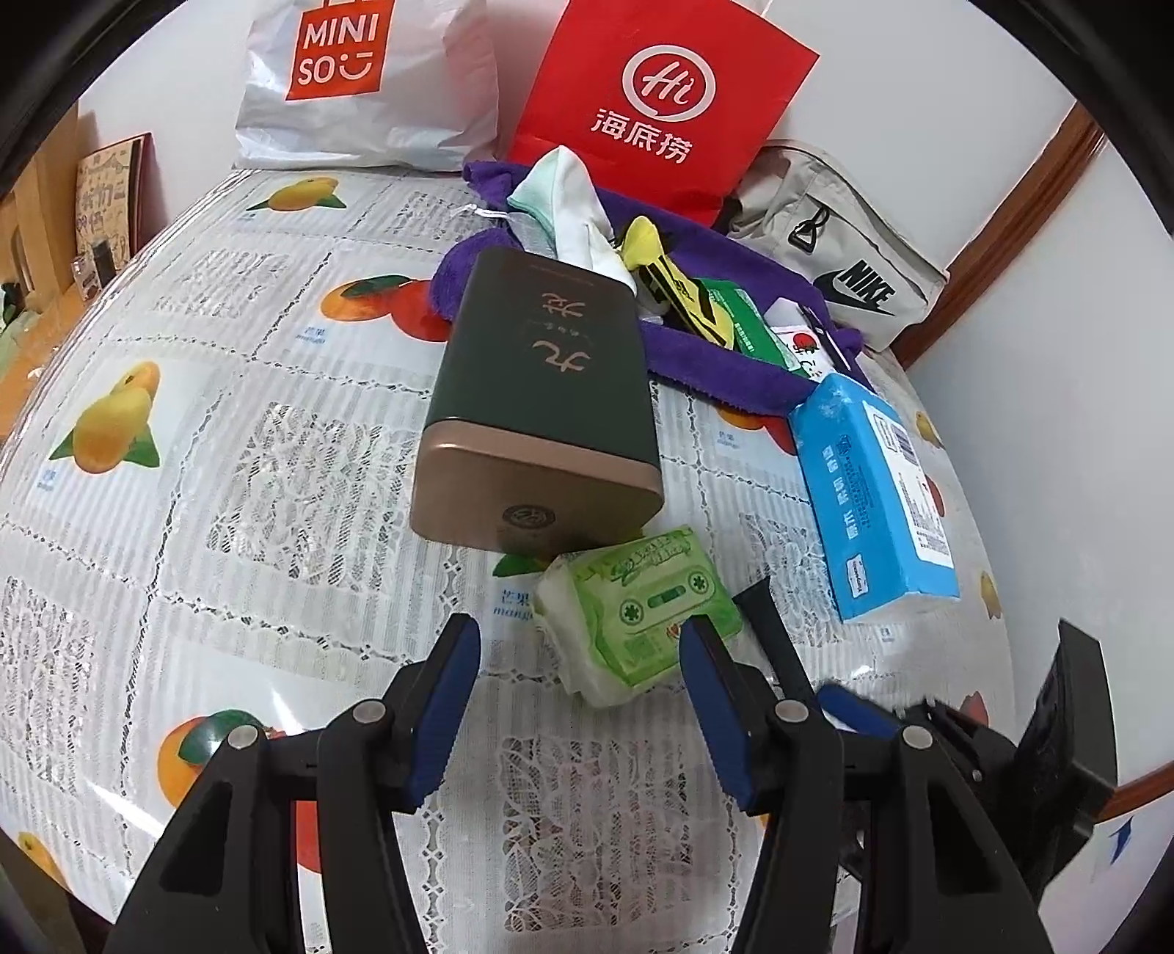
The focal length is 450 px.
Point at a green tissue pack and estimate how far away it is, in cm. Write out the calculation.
Position in the image: (613, 607)
Edge pixels: (597, 550), (666, 677)
Apparent size = sqrt((666 - 597)^2 + (677 - 550)^2) = 145 px
Real size: about 5.2 cm
Distance = focal length * real size / apparent size = 450 * 5.2 / 145 = 16.1 cm
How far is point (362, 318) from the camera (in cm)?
20.6
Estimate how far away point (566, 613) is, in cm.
15.1
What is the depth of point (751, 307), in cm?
33.6
